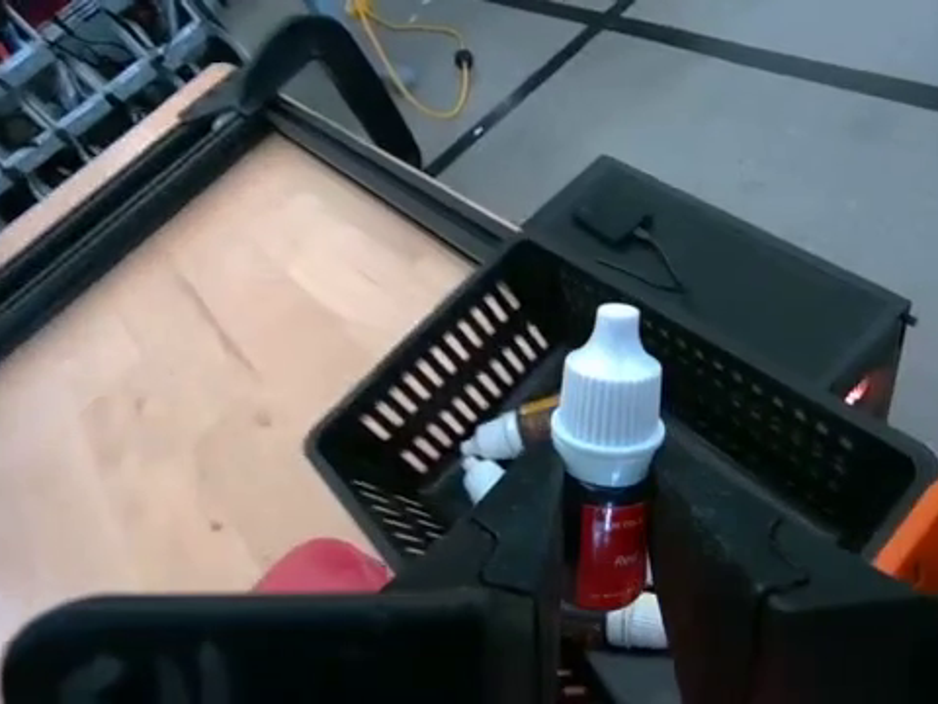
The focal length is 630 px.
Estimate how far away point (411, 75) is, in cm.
221.0
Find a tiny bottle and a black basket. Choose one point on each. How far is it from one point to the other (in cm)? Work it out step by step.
Tiny bottle: at (604, 419), depth ≈ 9.1 cm
Black basket: at (827, 462), depth ≈ 17.2 cm
Difference in the image plane ≈ 7.3 cm
Depth difference = 17.2 - 9.1 = 8.1 cm
Straight-line distance = √(difference in the image plane² + depth difference²) = √(7.3² + 8.1²) = 10.9 cm
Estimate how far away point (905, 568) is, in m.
0.13
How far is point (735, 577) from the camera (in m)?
0.06
